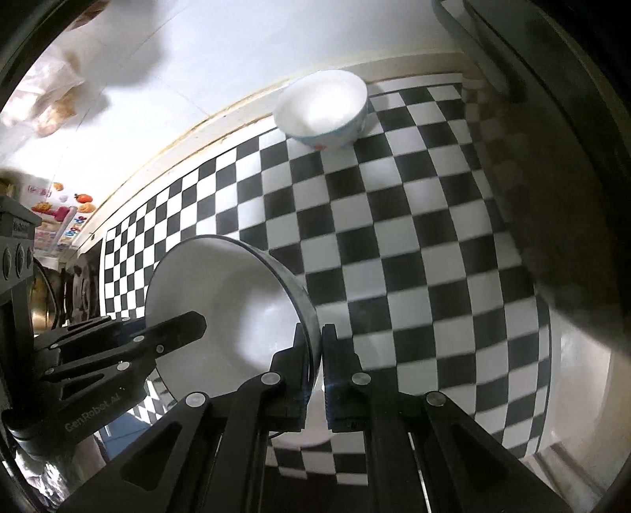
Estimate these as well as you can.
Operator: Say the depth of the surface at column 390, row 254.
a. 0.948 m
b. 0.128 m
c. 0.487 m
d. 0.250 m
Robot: d. 0.250 m
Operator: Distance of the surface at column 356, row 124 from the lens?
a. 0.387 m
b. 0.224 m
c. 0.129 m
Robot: b. 0.224 m
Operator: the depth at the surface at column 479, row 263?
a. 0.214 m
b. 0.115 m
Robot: a. 0.214 m
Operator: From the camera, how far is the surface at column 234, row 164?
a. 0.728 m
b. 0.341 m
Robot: b. 0.341 m
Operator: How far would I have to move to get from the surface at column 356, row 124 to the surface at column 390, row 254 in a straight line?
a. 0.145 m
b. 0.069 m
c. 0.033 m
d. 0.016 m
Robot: a. 0.145 m
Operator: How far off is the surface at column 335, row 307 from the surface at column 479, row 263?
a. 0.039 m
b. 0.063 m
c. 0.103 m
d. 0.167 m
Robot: d. 0.167 m
